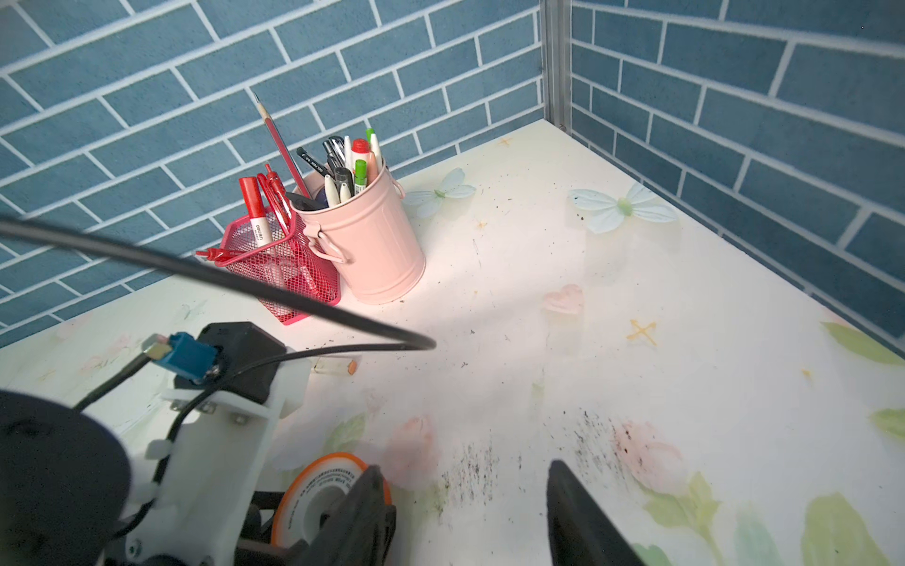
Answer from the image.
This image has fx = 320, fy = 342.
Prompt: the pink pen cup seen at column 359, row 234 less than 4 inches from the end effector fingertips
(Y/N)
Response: N

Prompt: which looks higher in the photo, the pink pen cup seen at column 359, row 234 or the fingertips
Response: In the photo, the pink pen cup seen at column 359, row 234 appears higher than the fingertips.

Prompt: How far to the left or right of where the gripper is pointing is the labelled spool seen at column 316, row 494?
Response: 9.0 centimetres left, roughly.

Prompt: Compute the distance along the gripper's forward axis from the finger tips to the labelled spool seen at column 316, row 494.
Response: It's 6.3 centimetres.

